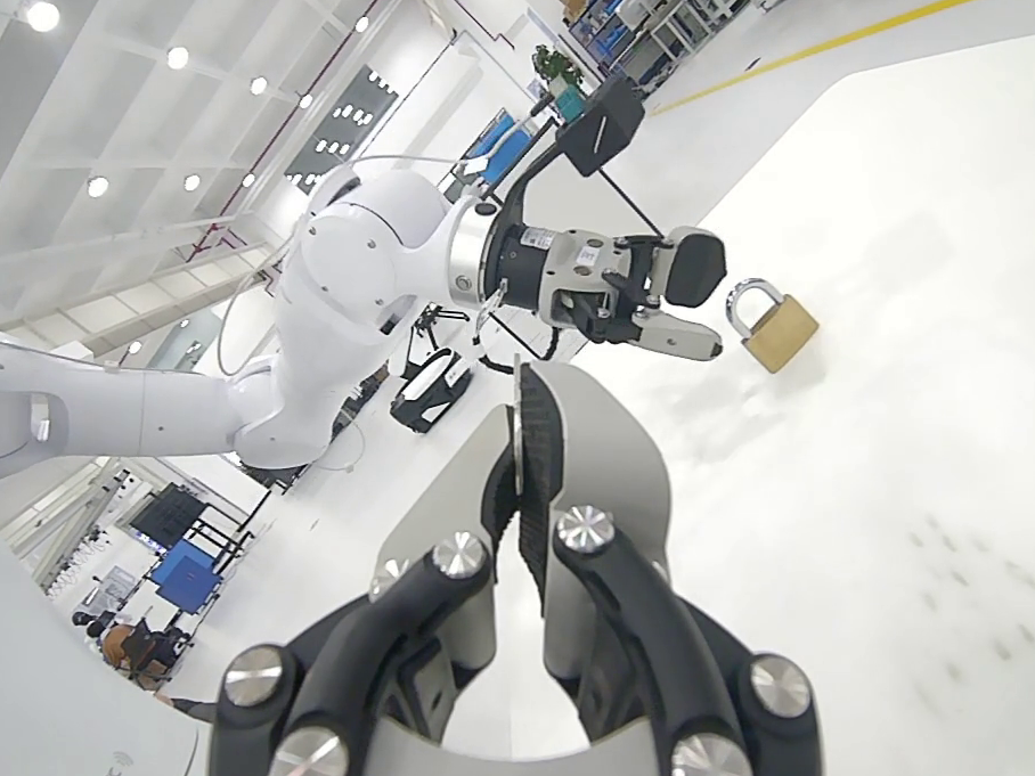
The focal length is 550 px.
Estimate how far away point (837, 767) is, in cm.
18.9
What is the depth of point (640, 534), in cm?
9.0
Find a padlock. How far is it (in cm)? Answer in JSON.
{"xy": [787, 325], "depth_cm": 36.8}
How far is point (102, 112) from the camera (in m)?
3.96
